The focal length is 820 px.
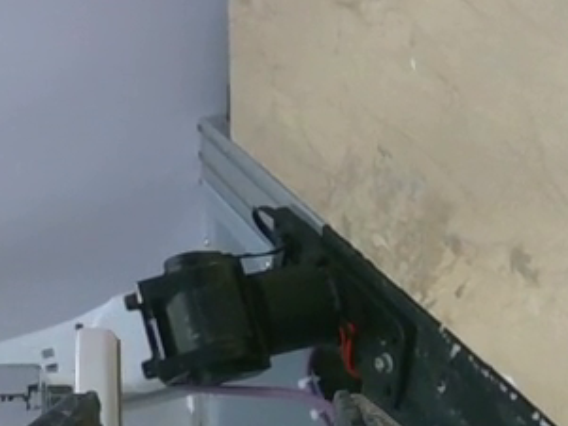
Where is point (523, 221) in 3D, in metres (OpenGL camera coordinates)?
(0.118, -0.005, -0.418)

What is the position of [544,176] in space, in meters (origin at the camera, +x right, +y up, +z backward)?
(0.122, 0.016, -0.400)

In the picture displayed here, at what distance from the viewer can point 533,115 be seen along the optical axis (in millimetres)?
400

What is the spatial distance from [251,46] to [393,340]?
28.9 cm

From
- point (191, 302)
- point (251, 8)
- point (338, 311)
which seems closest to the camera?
point (191, 302)

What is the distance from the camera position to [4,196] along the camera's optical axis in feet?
2.531

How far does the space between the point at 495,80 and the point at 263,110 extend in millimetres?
299

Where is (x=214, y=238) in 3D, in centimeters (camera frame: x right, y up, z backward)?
(-7.4, -2.8, -85.8)

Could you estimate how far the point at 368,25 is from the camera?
521 millimetres

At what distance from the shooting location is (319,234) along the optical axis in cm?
62.4

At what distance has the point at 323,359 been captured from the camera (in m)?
0.645

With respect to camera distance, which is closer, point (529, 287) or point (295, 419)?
point (529, 287)

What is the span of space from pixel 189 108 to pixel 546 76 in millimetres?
480

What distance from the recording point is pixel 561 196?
392mm

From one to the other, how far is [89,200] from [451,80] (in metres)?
0.459

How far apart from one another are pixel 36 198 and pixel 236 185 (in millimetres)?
196

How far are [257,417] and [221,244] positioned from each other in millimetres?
181

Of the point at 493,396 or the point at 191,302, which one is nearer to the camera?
the point at 493,396

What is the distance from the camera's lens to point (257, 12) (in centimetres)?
67.3

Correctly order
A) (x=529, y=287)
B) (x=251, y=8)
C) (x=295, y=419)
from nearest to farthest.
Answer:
(x=529, y=287) → (x=251, y=8) → (x=295, y=419)

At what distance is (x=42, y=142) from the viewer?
766mm

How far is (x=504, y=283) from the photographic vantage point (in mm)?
438

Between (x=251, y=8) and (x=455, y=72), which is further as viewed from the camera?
(x=251, y=8)
